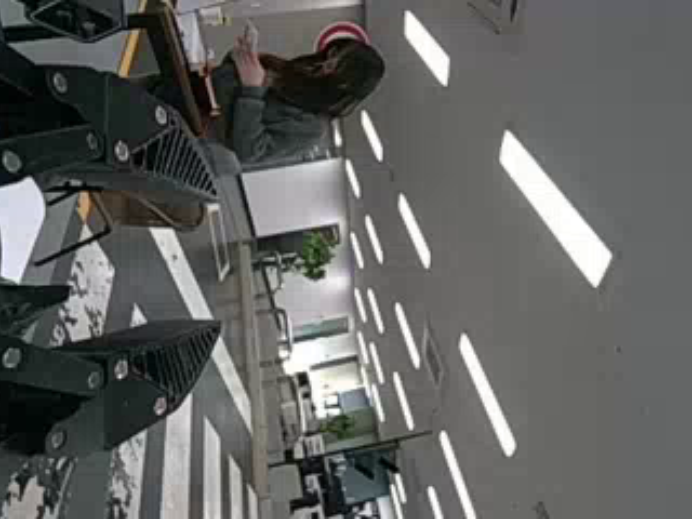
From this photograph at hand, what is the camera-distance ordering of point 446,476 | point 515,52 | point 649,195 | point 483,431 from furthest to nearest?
1. point 446,476
2. point 483,431
3. point 515,52
4. point 649,195

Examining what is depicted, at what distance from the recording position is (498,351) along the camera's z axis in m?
4.12

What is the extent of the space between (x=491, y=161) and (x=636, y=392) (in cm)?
201.2

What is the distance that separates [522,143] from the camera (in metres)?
3.13

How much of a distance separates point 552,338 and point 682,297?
1.23 meters

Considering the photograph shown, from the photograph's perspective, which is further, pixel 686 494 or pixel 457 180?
pixel 457 180

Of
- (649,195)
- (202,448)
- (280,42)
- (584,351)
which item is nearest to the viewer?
(649,195)

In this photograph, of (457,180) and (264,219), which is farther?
(264,219)

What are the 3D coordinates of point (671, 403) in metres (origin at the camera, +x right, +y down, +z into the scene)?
(1.523, 0.674, 2.106)

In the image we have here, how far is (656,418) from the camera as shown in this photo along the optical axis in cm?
222.3

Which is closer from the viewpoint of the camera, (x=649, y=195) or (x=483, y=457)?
(x=649, y=195)

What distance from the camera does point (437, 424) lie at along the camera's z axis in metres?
6.57

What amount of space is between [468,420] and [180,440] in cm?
317.7

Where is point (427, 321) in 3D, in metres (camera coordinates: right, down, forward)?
(1.105, 0.835, 6.332)

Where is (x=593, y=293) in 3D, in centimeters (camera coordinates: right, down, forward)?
(140.1, 18.9, 257.7)

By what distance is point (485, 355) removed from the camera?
4467mm

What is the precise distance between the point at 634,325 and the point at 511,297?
55.27 inches

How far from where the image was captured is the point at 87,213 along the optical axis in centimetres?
283.2

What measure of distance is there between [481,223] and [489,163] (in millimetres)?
569

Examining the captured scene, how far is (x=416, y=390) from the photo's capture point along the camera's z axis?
7.42 metres

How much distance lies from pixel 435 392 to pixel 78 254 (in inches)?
195.53

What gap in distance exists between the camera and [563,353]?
9.911ft

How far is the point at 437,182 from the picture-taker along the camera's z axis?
5.00 meters
